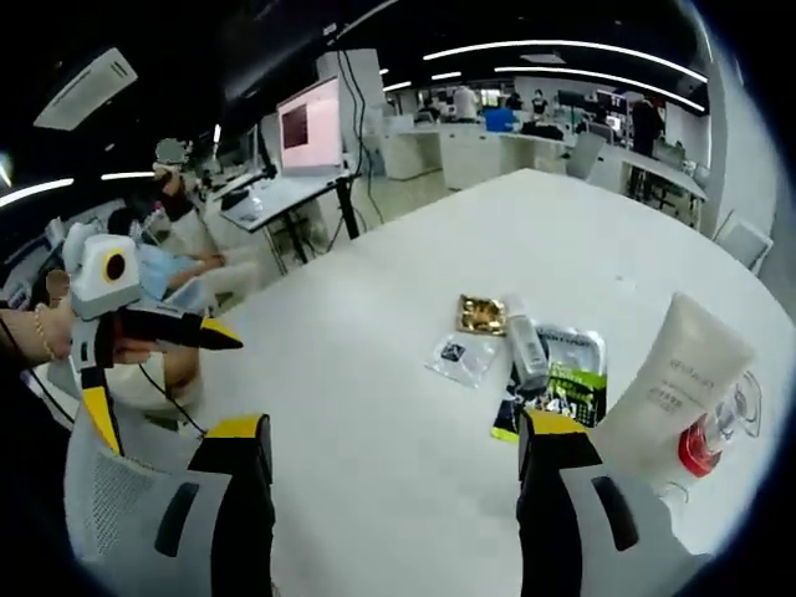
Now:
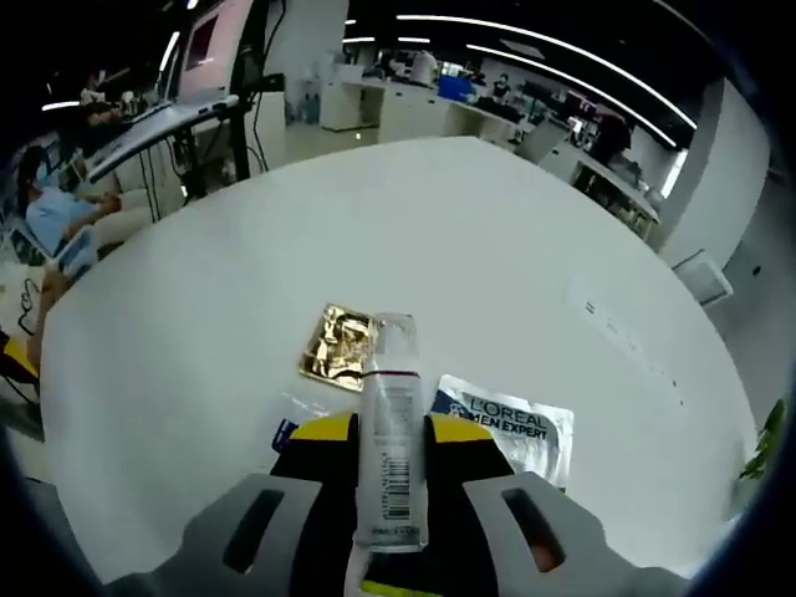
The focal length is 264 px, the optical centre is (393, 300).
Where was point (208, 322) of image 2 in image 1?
[384, 311]
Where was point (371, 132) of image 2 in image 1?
[435, 175]
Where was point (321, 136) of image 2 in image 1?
[391, 186]
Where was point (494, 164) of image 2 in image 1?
[544, 191]
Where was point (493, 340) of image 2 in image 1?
[551, 301]
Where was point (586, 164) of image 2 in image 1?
[631, 163]
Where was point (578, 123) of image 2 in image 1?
[616, 120]
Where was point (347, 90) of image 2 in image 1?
[404, 140]
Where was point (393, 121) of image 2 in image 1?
[454, 162]
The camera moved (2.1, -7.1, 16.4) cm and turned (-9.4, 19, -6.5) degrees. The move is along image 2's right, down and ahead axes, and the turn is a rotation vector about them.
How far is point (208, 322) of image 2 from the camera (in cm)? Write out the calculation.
Match in image 1: (384, 311)
Lens distortion: too large to triangulate
Depth by eye: about 17.8 cm
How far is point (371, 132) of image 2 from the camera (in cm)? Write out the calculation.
Match in image 1: (435, 175)
Lens distortion: too large to triangulate
Depth by eye: about 297.8 cm
